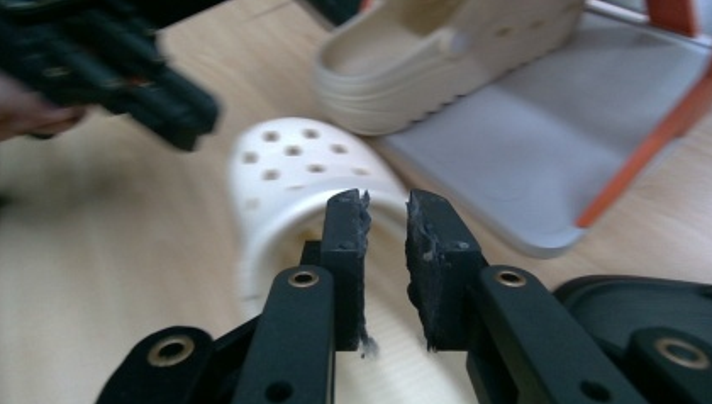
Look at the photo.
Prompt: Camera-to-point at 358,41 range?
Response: The range from the camera to the point at 358,41 is 29.1 cm.

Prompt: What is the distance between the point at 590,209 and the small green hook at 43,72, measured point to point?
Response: I can't tell, because I don't see any small green hook.

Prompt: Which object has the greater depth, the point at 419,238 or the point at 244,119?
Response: Out of the point at 419,238 and the point at 244,119, the one further from the camera is the point at 244,119.

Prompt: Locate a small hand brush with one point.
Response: I can't find the small hand brush in this picture.

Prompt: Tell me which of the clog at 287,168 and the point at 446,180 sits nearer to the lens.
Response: Of the point at 446,180 and the clog at 287,168, the one nearer the lens is the clog at 287,168.

